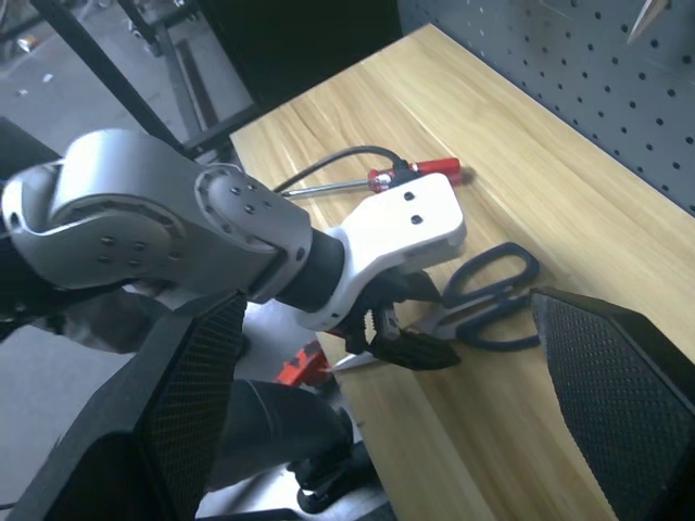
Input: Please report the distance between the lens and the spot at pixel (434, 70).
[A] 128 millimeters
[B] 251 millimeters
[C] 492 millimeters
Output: C
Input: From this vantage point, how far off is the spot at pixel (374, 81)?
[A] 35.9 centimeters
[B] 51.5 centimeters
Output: B
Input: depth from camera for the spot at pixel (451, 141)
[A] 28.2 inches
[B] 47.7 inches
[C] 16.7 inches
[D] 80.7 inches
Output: C
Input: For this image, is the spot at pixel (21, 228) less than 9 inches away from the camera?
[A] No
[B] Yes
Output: B
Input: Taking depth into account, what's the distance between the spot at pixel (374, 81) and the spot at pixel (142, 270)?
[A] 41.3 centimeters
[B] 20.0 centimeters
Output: A
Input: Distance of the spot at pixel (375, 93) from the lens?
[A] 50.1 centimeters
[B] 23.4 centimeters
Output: A
